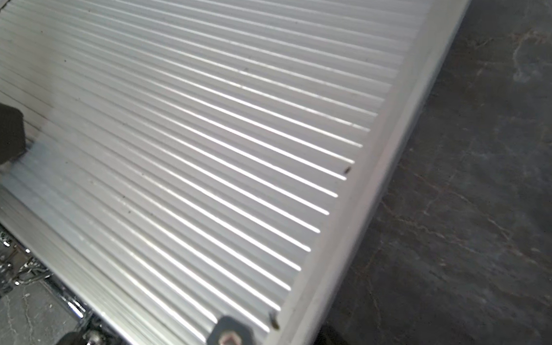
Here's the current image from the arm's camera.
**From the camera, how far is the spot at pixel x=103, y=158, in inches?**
4.1 inches

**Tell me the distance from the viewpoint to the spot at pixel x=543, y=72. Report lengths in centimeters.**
18.1 centimeters

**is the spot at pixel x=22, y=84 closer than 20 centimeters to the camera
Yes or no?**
yes

